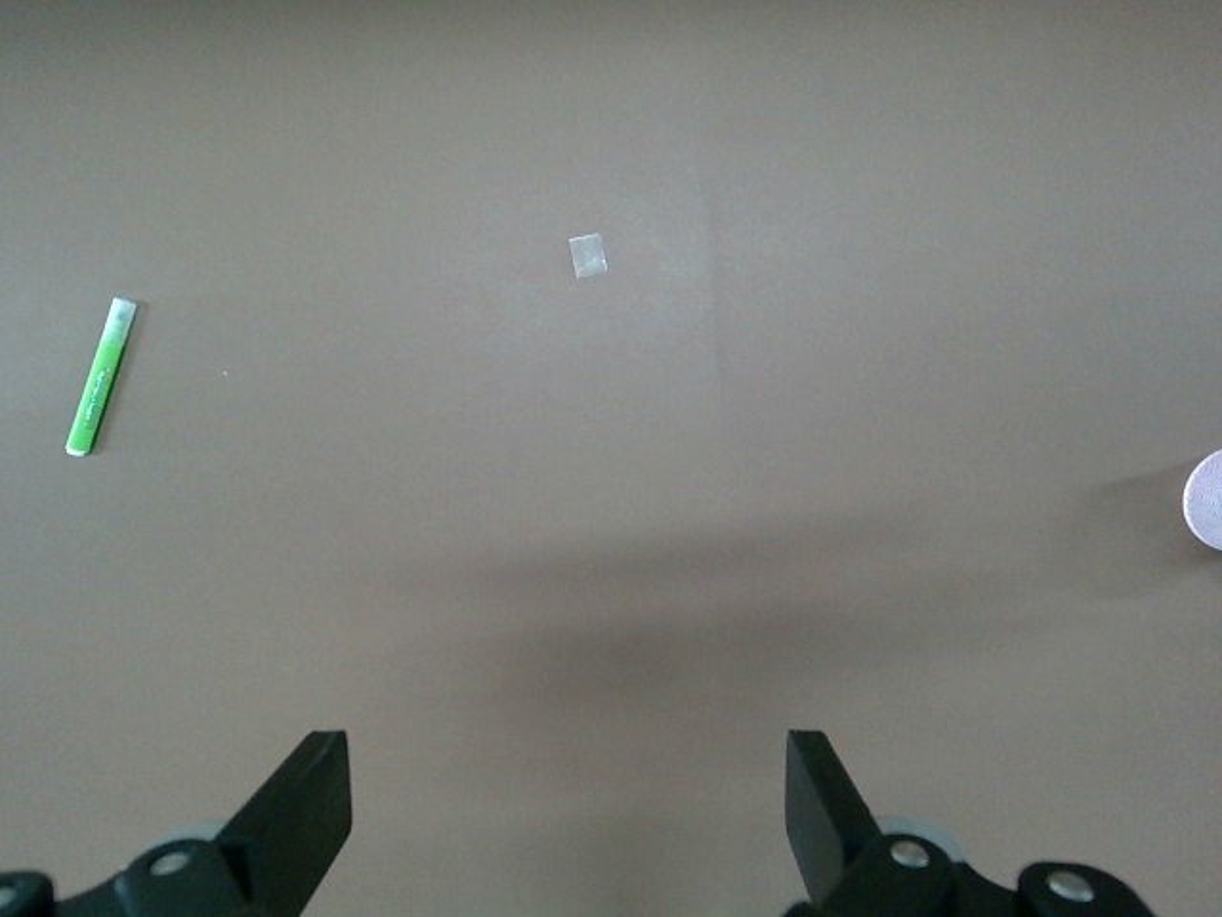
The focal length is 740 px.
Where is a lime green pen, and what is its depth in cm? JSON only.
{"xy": [121, 316], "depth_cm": 56.8}
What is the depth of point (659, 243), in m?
0.54
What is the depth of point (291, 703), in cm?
60.3
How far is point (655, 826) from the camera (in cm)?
59.7
